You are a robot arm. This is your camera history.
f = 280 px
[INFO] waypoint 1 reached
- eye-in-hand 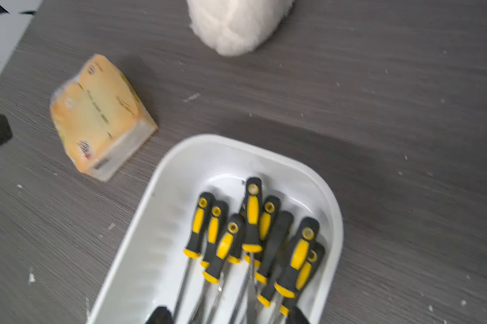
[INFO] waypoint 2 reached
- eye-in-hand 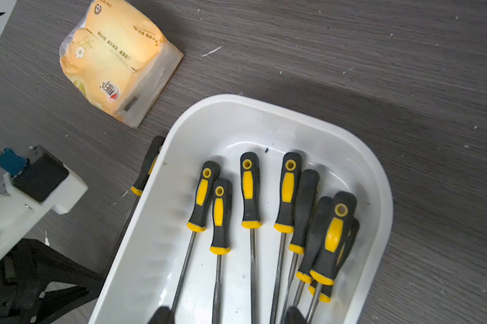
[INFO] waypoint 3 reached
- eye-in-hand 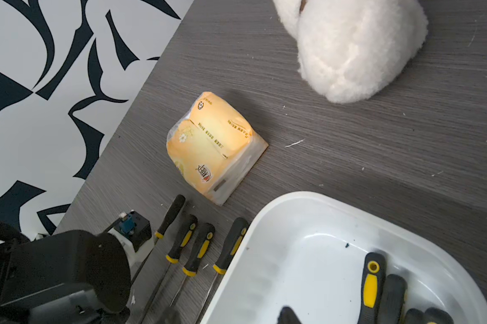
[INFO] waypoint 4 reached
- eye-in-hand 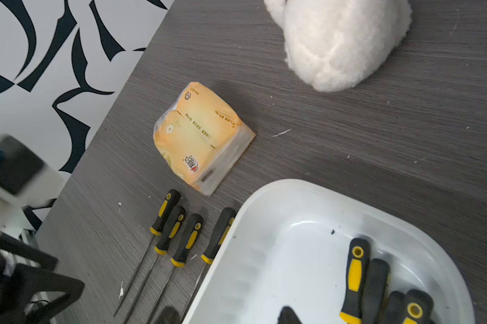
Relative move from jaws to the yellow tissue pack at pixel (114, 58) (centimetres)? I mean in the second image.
Left: 13 cm, then up: 4 cm, then forward: 25 cm
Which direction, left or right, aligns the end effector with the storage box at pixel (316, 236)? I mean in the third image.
Right
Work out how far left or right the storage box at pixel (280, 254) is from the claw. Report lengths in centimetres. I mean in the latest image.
Right: 4 cm
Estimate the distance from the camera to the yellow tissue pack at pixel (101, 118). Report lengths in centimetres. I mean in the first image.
~33 cm
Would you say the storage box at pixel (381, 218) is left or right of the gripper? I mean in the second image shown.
Right
